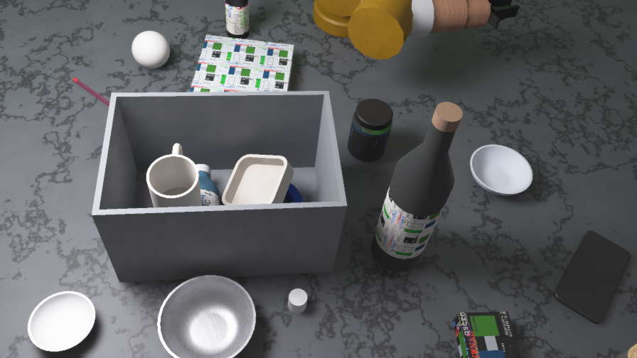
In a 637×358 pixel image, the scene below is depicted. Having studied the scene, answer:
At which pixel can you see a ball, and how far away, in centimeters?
[151,49], 100.2 centimeters

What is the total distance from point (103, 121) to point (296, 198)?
0.368 meters

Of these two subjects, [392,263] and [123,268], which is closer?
[123,268]

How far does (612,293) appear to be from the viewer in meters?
0.838

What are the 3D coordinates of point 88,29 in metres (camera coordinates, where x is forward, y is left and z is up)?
(1.102, 0.447, 0.291)

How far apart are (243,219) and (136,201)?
0.844 ft

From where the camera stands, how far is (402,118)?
1031mm

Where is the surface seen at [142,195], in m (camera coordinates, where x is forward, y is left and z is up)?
(0.877, 0.272, -0.026)

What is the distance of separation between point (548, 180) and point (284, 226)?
508mm

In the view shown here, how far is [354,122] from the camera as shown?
0.910m

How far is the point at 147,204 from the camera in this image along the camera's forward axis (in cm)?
86.8

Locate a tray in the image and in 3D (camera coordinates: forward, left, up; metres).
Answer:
(258,180), at (0.856, 0.091, -0.003)

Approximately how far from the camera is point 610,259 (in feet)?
2.869

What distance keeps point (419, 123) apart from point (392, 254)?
315 millimetres

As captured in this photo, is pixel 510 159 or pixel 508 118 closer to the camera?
pixel 510 159

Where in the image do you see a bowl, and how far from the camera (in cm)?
(500, 170), 97.1 cm

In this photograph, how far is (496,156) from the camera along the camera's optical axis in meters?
0.974

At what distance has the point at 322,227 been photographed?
0.729 metres

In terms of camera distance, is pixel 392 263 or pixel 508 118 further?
pixel 508 118

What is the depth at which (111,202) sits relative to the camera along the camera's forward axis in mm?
726
